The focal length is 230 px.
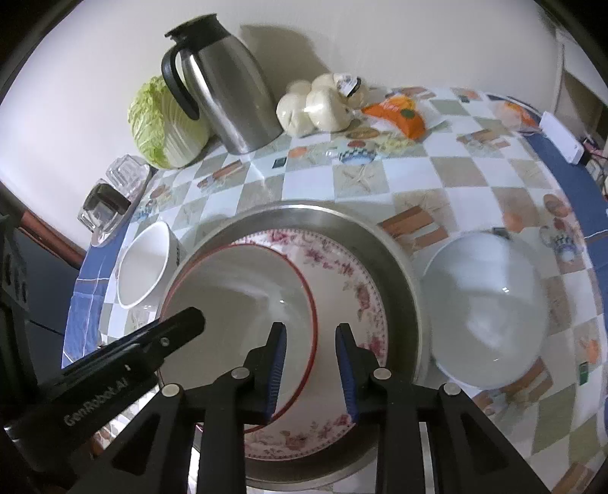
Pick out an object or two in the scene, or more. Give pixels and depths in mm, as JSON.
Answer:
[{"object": "red-rimmed bowl", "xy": [235, 288], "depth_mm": 160}, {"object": "floral plate", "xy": [353, 281], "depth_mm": 164}, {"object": "cabbage", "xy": [163, 125], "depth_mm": 304}, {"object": "white round bowl", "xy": [486, 311], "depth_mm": 163}, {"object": "steel jug", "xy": [231, 95], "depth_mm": 277}, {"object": "orange packet", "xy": [406, 114], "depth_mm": 253}]

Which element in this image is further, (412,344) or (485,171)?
(485,171)

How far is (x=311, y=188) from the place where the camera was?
0.279 m

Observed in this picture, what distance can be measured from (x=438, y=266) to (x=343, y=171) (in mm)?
184

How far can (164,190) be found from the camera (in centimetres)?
40.6

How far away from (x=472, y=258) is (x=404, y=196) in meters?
0.115

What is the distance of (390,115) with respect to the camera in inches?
10.52

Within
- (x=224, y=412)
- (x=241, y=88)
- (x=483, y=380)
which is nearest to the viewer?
(x=224, y=412)

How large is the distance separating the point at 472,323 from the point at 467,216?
0.116 meters

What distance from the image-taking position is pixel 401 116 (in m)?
0.255

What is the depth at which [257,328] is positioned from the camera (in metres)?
0.167

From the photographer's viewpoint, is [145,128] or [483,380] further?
[145,128]

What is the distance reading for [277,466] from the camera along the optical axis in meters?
0.109

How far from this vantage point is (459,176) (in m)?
0.228

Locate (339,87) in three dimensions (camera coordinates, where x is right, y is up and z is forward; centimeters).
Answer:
(4.9, 28.6, 28.8)

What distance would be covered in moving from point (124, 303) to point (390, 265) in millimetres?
291

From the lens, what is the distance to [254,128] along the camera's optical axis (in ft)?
1.104

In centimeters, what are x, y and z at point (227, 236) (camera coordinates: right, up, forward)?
(-7.8, 3.0, 21.4)
